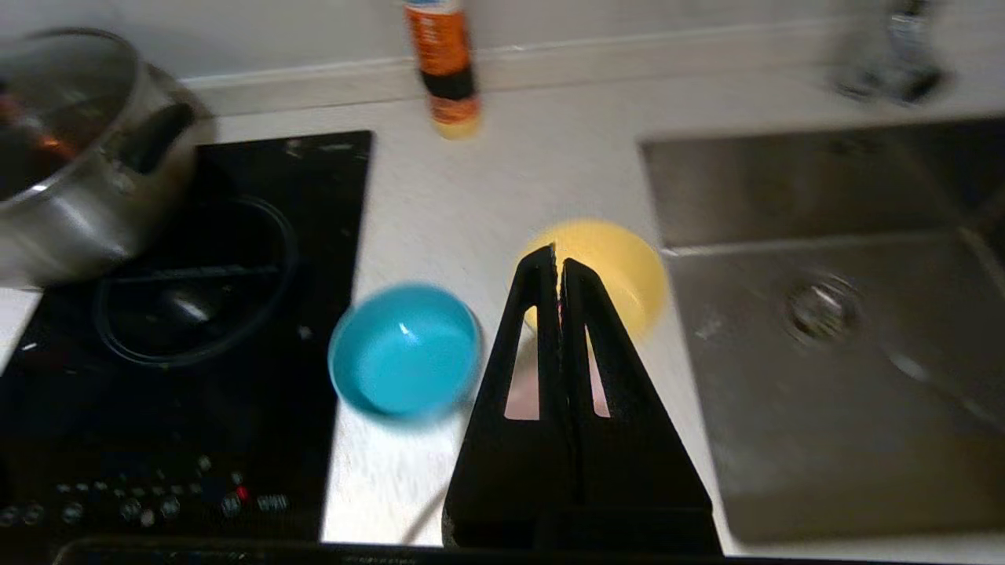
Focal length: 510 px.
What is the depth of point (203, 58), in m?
0.556
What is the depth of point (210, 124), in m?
0.599
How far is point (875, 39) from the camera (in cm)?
51.6
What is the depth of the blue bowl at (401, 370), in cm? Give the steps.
True size ~ 10.8 cm
Edges: (389, 420), (423, 283)
Size in the image = sqrt((423 - 389)**2 + (420 - 283)**2) = 141 px
Distance from the camera = focal length * true size / size in the image = 510 * 10.8 / 141 = 39.1 cm
